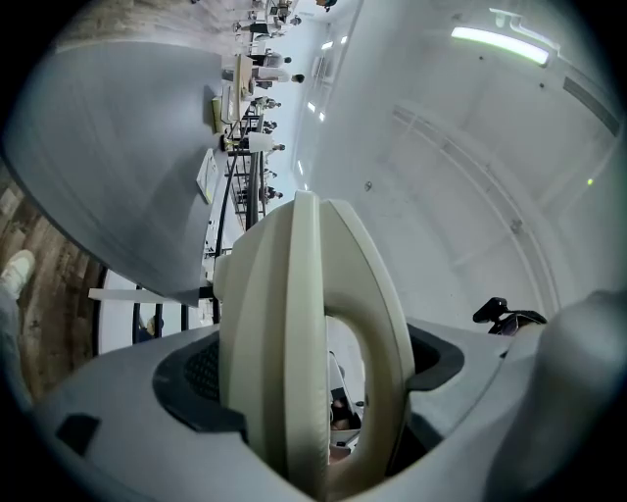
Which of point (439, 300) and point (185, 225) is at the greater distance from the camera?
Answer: Point (439, 300)
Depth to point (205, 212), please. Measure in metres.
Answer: ~0.69 m
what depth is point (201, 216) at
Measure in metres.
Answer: ~0.64 m
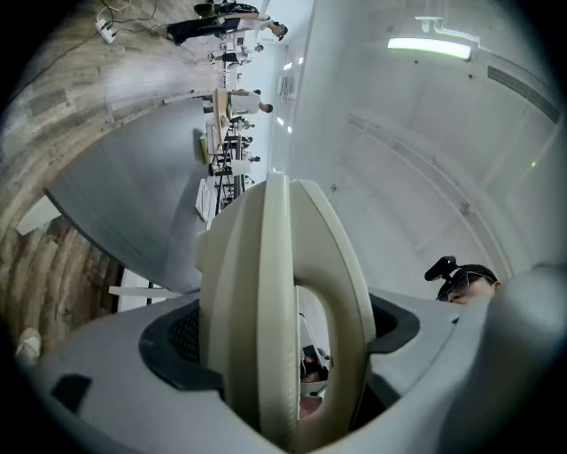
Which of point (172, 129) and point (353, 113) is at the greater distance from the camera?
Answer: Point (353, 113)
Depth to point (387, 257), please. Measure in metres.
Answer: ~2.43 m
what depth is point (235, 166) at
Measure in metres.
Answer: ~1.17 m
